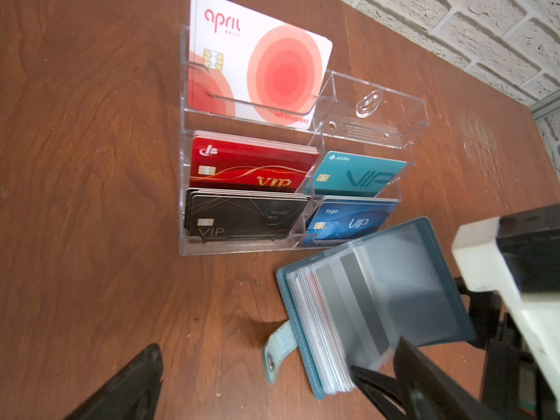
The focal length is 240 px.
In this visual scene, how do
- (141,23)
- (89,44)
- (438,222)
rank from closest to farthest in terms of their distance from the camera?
(89,44) → (141,23) → (438,222)

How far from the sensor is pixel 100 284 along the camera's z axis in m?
0.161

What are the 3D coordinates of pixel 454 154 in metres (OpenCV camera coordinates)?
(0.299, -0.088, 0.410)

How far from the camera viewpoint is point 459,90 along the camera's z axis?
0.489 metres

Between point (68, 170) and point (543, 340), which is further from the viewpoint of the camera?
point (68, 170)

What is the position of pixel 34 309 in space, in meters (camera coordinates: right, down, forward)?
(-0.154, 0.058, 0.144)

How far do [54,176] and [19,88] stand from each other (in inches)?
2.78

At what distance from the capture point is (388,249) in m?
0.225

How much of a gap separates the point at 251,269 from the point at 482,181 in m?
0.450

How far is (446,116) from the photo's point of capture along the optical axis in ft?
1.434

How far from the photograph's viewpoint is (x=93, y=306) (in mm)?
156

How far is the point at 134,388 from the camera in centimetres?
7.2

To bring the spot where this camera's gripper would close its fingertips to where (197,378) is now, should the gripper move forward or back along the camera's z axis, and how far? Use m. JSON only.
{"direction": "forward", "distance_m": 0.074}

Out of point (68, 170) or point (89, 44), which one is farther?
point (89, 44)

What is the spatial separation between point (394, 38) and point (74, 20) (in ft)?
1.553

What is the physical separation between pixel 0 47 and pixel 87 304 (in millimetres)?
196

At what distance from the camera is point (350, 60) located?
36.7cm

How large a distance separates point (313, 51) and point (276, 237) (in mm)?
139

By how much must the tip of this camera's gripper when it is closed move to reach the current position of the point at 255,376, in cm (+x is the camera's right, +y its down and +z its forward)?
(-1.8, 6.8, 8.9)

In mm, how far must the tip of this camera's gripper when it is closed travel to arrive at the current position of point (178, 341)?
111

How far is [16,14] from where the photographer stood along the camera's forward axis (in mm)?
194

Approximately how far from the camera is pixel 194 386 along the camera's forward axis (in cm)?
16.4

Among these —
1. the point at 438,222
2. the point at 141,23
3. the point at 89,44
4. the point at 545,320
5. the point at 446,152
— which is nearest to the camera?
the point at 545,320

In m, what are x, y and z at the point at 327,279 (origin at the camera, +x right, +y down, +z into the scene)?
(0.040, 0.055, 0.199)

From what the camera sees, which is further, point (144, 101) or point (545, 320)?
point (144, 101)

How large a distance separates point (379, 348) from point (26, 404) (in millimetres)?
245

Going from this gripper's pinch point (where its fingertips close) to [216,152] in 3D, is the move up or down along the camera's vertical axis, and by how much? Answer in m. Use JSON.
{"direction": "up", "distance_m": 0.088}
